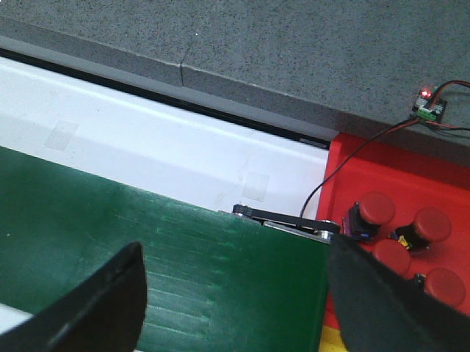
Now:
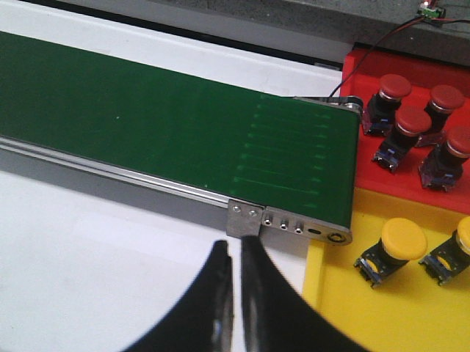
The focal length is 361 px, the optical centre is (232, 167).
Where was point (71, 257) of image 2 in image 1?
out of view
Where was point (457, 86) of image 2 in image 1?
[453, 178]
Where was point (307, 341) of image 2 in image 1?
on the gripper
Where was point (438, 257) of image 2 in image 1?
out of view
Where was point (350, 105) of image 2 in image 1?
[325, 233]
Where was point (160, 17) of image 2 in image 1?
[134, 82]
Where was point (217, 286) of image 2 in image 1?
on the gripper
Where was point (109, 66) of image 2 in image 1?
[66, 182]
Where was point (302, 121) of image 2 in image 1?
[272, 260]
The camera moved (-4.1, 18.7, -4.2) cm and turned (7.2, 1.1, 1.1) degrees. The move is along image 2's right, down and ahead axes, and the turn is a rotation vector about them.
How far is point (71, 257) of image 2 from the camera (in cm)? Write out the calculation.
Match in image 1: out of view, so can't triangulate
Depth: about 36.1 cm
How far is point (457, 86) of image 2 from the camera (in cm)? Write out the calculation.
Match in image 1: (453, 178)
Lens distortion: small
Without the rotation = (453, 178) rotated by (-7.2, -1.1, -1.1) degrees = (447, 219)
Shift in y = 219 - 86 = 133 px
Pixels from centre = 219 - 167 = 52 px
Depth = (focal length * move down - pixels from centre * move ahead) / shift = (361 * 18.7 - 52 * (-4.2)) / 133 = (6750.7 - (-218.4)) / 133 = 6969.1 / 133 = 52.4 cm
